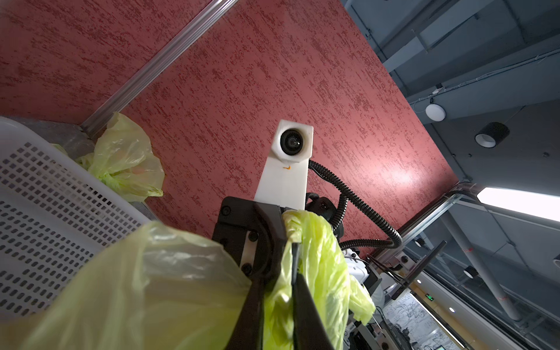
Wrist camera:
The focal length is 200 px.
Operator: Report the depth value at the spot at pixel x=271, y=311.
Options: 17.1cm | 8.0cm
Robot: 8.0cm
Operator: Report the depth value at the spot at pixel x=260, y=12.
Options: 68.3cm | 130.9cm
Robot: 68.3cm
Operator: Report the depth value at the spot at pixel x=93, y=47.
Options: 48.8cm | 33.7cm
Robot: 48.8cm
Operator: Report the depth value at the spot at pixel x=56, y=199.
Options: 61.6cm | 14.9cm | 38.4cm | 23.9cm
Robot: 38.4cm
